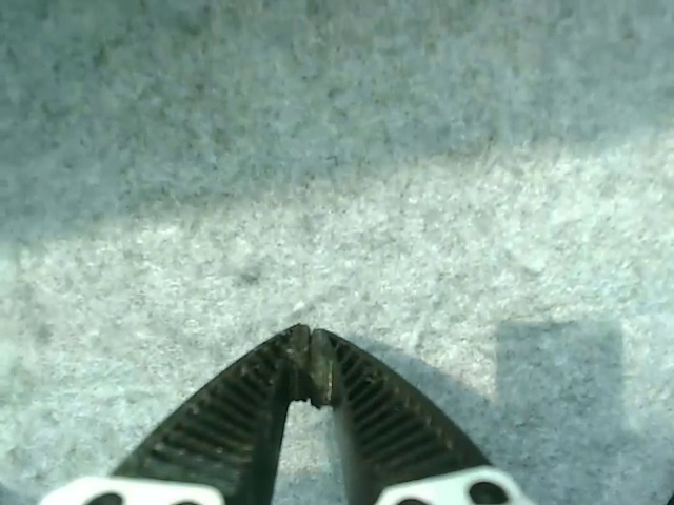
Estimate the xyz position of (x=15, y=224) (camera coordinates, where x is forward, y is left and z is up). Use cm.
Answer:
(14.7, 10.4, 0.9)

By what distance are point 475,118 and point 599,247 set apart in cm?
5.1

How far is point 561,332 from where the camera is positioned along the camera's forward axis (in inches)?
5.56

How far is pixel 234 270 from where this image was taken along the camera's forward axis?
14.5 centimetres

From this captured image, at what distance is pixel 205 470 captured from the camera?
0.079 metres

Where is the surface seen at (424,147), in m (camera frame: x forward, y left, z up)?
(0.136, -0.022, 0.030)

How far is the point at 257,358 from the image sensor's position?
11.1 centimetres

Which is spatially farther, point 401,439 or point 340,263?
point 340,263

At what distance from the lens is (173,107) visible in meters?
0.139

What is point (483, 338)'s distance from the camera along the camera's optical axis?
143 millimetres

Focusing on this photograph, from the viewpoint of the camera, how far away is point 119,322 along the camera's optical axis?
0.150 metres

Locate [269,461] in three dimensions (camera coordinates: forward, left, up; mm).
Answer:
(91, 15, -40)

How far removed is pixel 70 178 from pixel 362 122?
0.090 meters

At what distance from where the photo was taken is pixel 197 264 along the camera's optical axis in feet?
0.478

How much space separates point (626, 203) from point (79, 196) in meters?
0.160

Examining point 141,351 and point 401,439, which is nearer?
point 401,439

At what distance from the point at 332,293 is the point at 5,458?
126 millimetres

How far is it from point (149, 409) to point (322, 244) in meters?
0.079

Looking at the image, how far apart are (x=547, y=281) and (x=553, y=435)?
4.8 cm

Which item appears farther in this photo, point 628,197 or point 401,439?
point 628,197

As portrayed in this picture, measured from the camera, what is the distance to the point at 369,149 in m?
0.137
